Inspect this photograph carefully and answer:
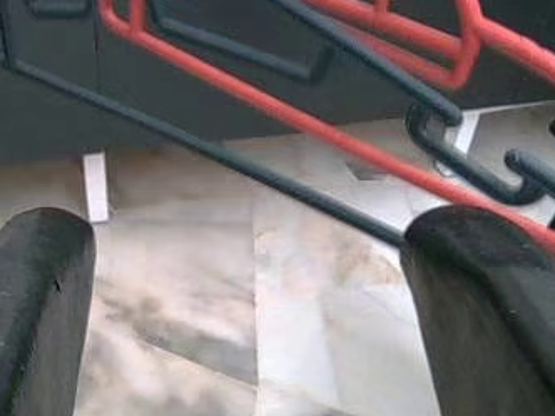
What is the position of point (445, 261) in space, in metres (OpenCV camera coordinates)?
(0.022, 0.007, 0.092)

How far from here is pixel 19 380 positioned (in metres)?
0.061

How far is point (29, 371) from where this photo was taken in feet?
0.210

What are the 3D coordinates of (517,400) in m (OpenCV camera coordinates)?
(0.024, 0.019, 0.071)

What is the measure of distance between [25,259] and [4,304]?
1.0 cm

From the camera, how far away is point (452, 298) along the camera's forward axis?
8.9 centimetres

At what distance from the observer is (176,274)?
45.25 inches

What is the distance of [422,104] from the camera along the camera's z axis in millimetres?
252

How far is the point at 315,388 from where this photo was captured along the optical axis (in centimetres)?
101.5

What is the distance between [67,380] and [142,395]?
3.039 ft

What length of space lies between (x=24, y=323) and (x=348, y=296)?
1.119m

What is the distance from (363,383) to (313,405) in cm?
8.9

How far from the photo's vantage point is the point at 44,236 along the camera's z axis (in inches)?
3.31

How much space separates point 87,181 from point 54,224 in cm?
110.1

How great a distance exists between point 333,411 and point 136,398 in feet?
0.927

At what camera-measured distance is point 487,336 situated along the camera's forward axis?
7.8cm

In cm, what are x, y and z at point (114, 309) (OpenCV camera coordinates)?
(-26.2, 16.4, 107.3)

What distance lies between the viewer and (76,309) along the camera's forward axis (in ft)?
0.293
